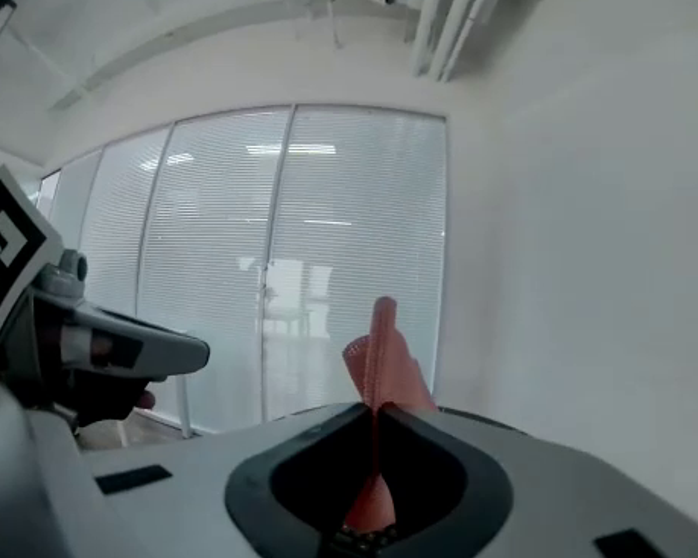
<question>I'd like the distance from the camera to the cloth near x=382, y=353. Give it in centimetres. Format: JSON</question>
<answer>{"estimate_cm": 11.1}</answer>
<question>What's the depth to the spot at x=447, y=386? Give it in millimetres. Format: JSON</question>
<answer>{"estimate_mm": 1226}</answer>
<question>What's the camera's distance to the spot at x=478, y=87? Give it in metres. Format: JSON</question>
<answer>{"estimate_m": 1.331}</answer>
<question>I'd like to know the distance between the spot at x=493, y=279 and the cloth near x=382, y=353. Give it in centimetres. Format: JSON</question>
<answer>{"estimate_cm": 136.6}</answer>
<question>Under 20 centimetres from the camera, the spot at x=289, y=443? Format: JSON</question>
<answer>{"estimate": true}</answer>
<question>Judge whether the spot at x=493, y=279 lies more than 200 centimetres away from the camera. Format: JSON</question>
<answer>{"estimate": false}</answer>
